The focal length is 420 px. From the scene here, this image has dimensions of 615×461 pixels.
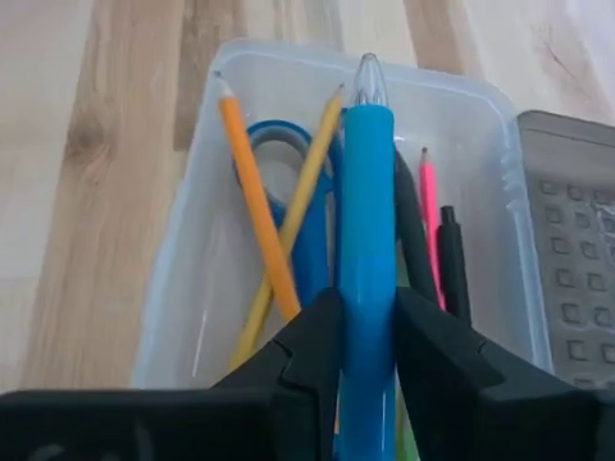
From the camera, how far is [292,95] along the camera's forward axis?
0.640 feet

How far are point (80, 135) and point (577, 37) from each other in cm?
31.7

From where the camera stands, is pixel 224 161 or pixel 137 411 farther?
pixel 224 161

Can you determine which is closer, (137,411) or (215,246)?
(137,411)

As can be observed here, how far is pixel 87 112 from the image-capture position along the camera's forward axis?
19.1 cm

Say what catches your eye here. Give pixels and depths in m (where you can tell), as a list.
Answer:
- blue pen [365, 243]: 0.099 m
- clear supply box [191, 256]

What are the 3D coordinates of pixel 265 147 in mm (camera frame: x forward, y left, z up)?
(193, 19, 38)

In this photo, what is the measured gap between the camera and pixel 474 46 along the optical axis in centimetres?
25.7

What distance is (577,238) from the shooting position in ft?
0.668

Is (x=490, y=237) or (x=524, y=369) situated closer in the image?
(x=524, y=369)

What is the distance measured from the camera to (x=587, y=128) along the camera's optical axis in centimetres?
19.8

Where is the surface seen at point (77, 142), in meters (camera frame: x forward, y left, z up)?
(0.184, 0.099, 0.038)

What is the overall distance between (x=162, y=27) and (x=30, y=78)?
0.067 meters

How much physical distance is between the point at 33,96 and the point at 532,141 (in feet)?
0.765

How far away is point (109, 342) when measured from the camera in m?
0.155

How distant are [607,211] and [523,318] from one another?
0.371 ft

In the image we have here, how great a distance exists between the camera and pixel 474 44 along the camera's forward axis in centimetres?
25.8

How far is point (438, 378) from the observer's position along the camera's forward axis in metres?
0.071
